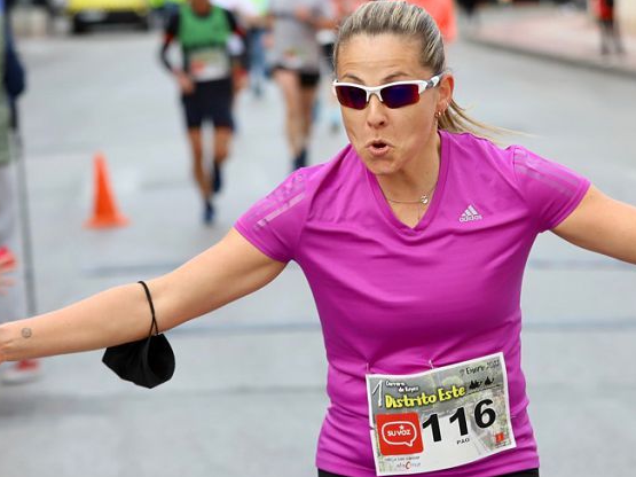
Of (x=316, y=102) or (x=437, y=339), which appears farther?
(x=316, y=102)

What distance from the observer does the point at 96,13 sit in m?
51.9

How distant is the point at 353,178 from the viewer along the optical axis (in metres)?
3.61

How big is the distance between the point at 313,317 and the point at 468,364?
21.4 feet

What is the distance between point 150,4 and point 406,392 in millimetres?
54873

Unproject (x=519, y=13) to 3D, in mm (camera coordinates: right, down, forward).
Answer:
(6734, -7523, 59640)

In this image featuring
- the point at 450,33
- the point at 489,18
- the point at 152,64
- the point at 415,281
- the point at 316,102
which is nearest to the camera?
the point at 415,281

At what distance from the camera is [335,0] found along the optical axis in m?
18.5

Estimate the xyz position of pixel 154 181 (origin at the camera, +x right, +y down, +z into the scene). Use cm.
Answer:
(-150, -52, 1654)

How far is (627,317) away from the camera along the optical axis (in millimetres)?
9830

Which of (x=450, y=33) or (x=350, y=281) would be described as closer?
(x=350, y=281)

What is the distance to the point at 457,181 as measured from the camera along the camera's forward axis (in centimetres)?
358

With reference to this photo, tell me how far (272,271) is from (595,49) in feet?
111

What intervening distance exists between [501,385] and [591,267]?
8.07 metres

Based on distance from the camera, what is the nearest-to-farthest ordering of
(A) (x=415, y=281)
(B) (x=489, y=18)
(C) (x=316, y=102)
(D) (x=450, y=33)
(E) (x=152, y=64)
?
(A) (x=415, y=281) → (D) (x=450, y=33) → (C) (x=316, y=102) → (E) (x=152, y=64) → (B) (x=489, y=18)

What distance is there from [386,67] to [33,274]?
27.9ft

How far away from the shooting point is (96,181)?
1384 centimetres

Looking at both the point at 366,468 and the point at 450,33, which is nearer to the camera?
the point at 366,468

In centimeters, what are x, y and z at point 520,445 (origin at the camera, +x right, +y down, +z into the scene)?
(41, 42, 360)

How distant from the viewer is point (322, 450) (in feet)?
12.0

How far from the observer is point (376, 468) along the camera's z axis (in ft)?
11.7

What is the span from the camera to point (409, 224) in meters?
3.56

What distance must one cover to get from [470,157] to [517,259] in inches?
9.2
